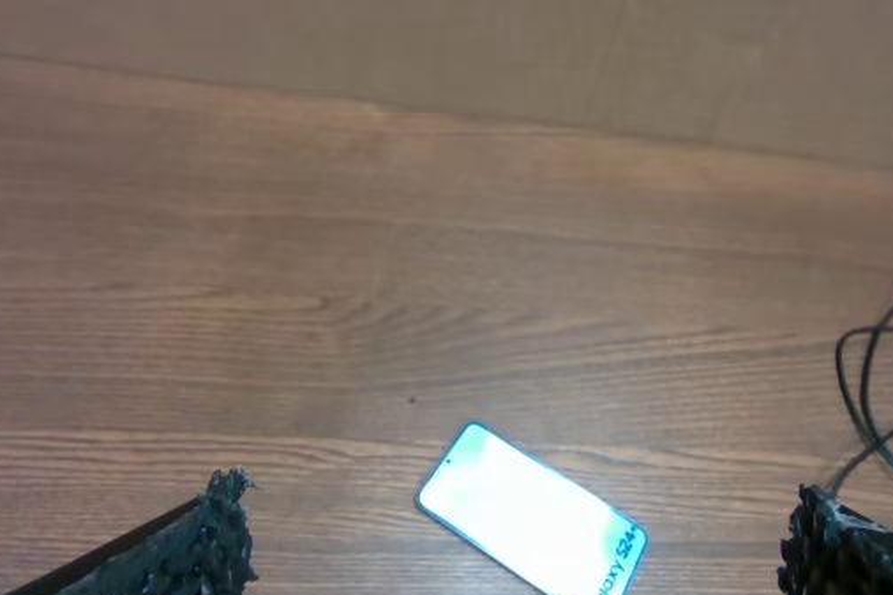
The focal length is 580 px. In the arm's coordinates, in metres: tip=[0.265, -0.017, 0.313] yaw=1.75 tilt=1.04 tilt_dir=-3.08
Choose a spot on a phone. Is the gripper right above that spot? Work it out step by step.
Phone: pixel (530, 518)
Where the gripper would land: below the image
Offset right in the image ≈ 0.067 m
Offset up in the image ≈ 0.078 m
Image right, in the arm's axes = (cos(yaw), sin(yaw)) = (cos(1.75), sin(1.75)) = (-0.178, 0.984)
Image up, in the arm's axes = (-sin(yaw), cos(yaw)) = (-0.984, -0.178)
Move = offset right · image right + offset up · image up = 0.067 · (-0.178, 0.984) + 0.078 · (-0.984, -0.178) = (-0.089, 0.052) m
Target = tip + move = (0.265, -0.017) + (-0.089, 0.052) = (0.176, 0.035) m
Distance to move = √((-0.089)² + 0.052²) = 0.103 m
Lined up (within 0.02 m)? 0.103 ≥ 0.02, so no
